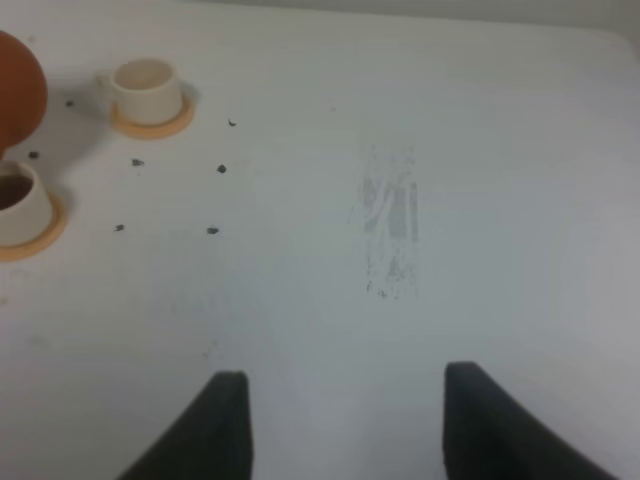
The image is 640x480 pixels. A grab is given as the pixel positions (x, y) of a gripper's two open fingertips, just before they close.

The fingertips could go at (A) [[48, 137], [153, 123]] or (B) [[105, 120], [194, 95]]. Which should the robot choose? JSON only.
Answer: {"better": "B", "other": "finger_hits_object"}

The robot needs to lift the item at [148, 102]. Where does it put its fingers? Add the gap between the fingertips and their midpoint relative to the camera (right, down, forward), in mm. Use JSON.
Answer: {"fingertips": [[96, 111], [194, 96]], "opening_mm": 84, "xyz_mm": [-149, -122, 530]}

